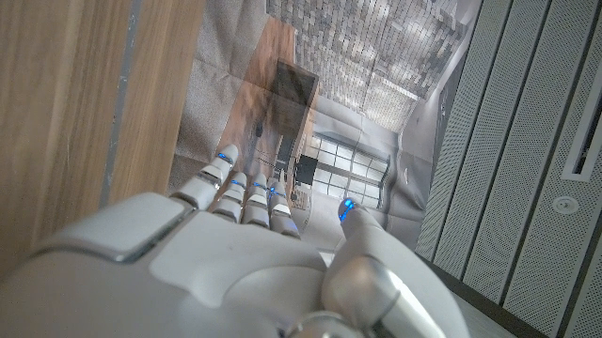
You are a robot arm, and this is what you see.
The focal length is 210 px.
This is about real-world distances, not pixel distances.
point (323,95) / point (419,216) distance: 53 cm.
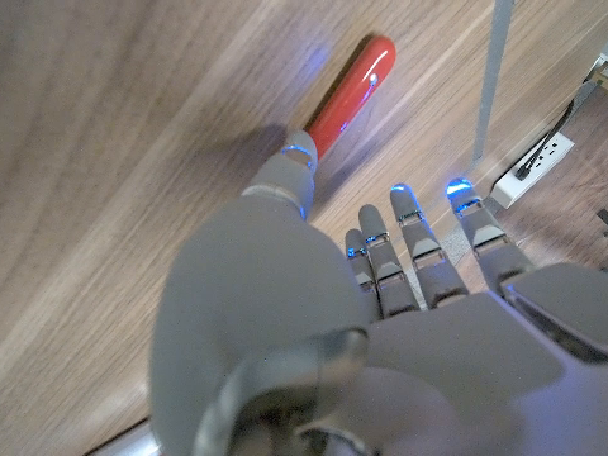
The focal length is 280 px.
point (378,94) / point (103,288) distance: 18 cm.
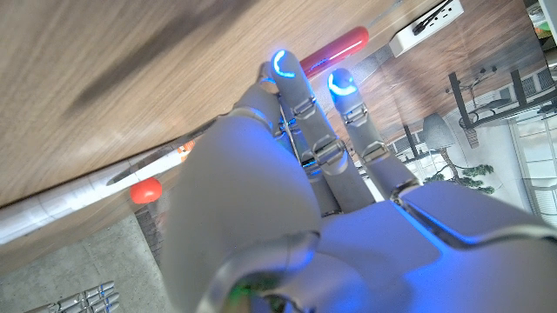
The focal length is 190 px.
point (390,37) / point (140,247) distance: 130 cm.
